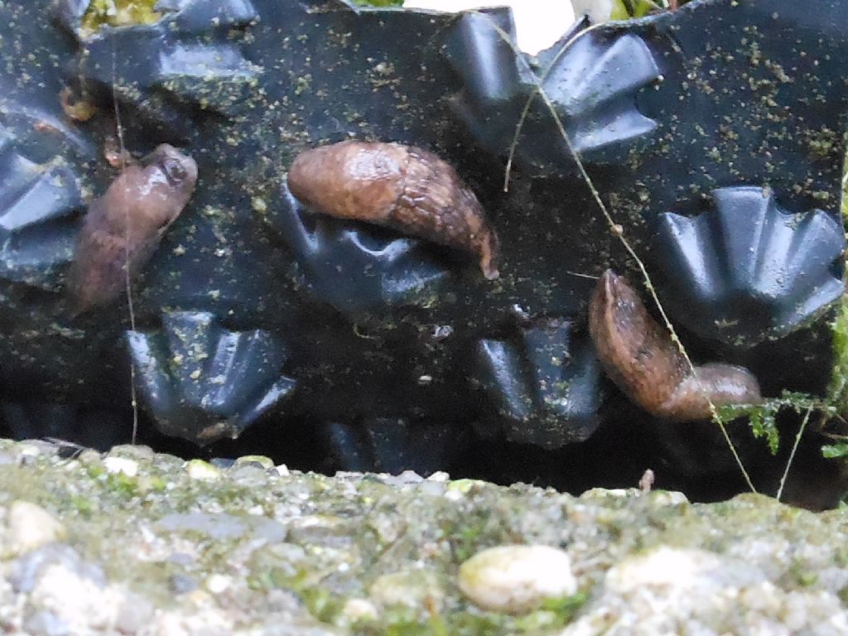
Would you mind estimating how wide the brown slug at pixel 395,193 is?

9 millimeters.

Report the longest visible dimension of the thin plant stem at pixel 610,222.

58 millimeters.

How far off is the pale round stone at pixel 517,577 from whoever took this picture?

112 millimeters.

